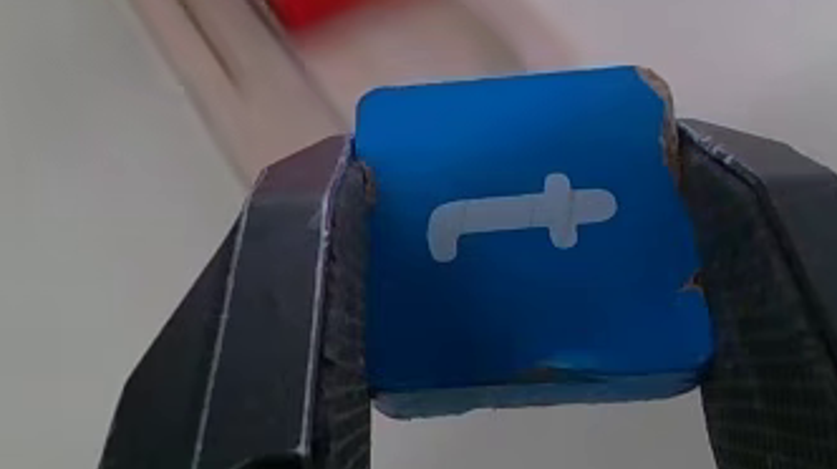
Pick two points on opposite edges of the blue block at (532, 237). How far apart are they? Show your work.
Real span ≈ 3.2 cm
Opposite edges: (521, 76), (545, 401)
Apparent span = √((545 − 521)² + (401 − 76)²) = 326 px
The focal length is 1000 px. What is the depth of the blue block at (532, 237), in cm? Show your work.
Depth = focal length × real span ÷ apparent span = 1000 × 3.2 ÷ 326 = 9.8 cm
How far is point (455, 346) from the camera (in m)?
0.087
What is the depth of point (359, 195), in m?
0.092
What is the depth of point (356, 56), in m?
0.182
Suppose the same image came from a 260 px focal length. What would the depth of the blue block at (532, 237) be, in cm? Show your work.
Depth = focal length × real span ÷ apparent span = 260 × 3.2 ÷ 326 = 2.6 cm
